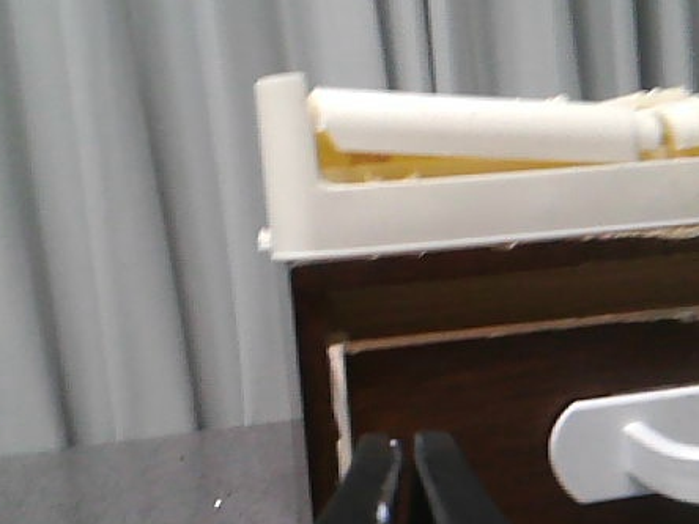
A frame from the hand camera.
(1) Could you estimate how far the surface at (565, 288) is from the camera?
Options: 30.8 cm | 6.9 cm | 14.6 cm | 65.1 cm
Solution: 30.8 cm
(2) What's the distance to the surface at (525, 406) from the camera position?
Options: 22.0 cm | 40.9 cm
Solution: 22.0 cm
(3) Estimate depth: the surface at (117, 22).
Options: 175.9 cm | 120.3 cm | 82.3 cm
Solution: 82.3 cm
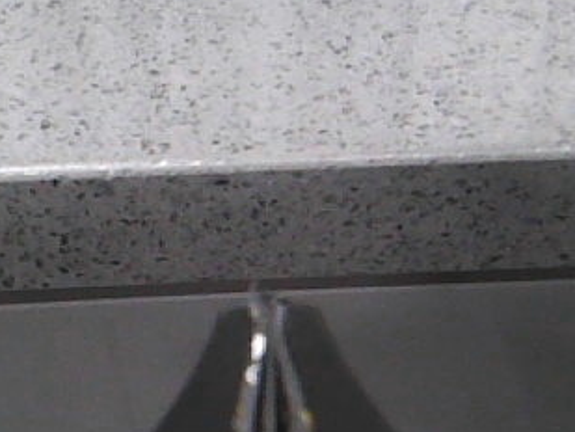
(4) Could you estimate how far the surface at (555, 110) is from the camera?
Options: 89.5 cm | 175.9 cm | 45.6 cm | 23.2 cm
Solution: 23.2 cm
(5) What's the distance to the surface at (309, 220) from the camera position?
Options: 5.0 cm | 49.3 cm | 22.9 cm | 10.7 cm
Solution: 22.9 cm
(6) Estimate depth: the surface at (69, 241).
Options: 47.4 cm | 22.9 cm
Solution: 22.9 cm
